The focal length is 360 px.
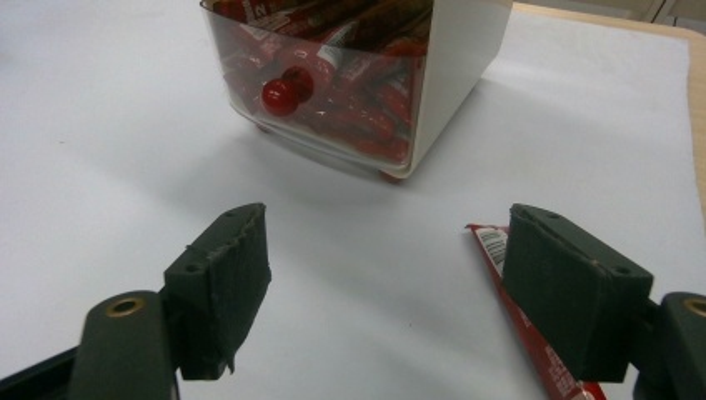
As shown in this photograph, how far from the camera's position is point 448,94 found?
18.8 centimetres

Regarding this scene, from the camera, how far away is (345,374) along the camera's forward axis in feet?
0.45

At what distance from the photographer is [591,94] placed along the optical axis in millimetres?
269

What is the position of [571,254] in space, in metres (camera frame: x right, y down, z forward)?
(0.044, 0.011, 0.072)

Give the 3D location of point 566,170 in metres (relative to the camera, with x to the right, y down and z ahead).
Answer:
(0.126, -0.017, 0.212)

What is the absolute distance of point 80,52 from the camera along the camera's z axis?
12.53 inches

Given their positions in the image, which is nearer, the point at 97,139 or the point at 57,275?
the point at 57,275

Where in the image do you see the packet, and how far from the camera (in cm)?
(493, 250), 16.0 cm

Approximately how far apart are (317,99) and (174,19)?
28.5cm

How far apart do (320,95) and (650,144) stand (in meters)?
0.21

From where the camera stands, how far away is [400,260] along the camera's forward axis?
6.71 inches

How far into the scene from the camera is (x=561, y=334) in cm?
7.5

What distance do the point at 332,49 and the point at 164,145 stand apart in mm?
137

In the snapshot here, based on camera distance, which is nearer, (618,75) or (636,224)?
(636,224)

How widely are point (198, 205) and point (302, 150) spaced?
6.9 cm

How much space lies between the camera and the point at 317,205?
19.5 centimetres

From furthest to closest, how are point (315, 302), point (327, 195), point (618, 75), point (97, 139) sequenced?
1. point (618, 75)
2. point (97, 139)
3. point (327, 195)
4. point (315, 302)

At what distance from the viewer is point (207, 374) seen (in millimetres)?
69
